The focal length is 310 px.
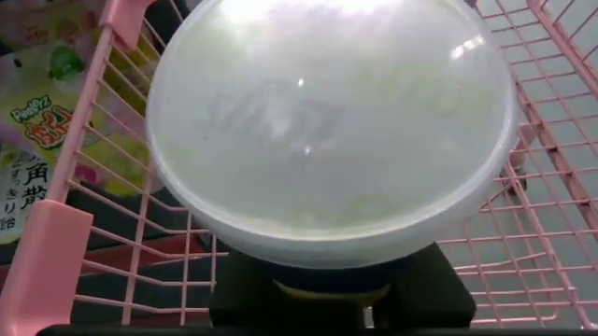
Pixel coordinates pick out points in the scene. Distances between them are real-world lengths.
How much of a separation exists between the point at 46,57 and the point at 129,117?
3.39 inches

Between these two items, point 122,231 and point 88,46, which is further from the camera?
point 122,231

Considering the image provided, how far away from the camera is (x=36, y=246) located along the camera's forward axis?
149 millimetres

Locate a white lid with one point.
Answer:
[327,121]

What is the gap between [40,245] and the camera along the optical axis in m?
0.150

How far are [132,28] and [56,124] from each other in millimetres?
147

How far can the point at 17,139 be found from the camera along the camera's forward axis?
1.086 ft

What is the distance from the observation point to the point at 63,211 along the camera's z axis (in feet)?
0.537

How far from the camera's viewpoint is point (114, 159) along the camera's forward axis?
353 mm

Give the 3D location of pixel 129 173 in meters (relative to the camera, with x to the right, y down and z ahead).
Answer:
(-0.203, 0.006, 0.370)

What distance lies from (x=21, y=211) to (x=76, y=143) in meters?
0.359

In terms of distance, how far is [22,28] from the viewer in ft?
1.136

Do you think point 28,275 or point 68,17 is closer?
point 28,275

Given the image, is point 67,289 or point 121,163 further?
point 121,163

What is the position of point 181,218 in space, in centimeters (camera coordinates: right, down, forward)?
(-14.8, 6.6, 39.4)

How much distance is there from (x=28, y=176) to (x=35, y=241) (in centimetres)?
39.6

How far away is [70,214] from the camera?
0.167 m

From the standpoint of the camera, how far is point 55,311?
0.484 ft
